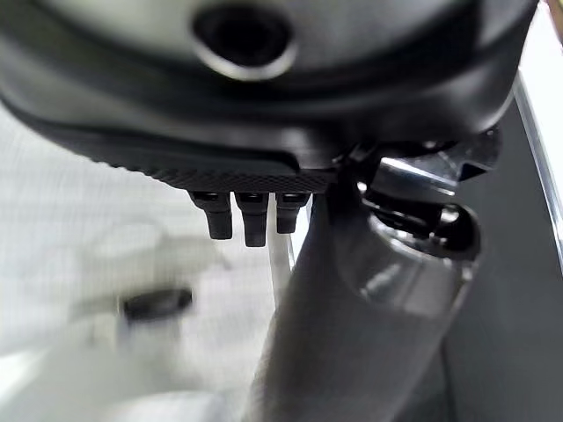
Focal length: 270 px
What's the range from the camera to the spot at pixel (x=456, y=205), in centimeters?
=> approximately 7.2 cm
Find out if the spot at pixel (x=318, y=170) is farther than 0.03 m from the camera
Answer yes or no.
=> yes
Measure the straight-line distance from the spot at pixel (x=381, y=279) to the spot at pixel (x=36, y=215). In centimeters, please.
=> approximately 66.2 cm
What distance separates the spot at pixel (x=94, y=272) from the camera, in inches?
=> approximately 20.3 in
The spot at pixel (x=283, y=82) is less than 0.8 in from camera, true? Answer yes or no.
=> no
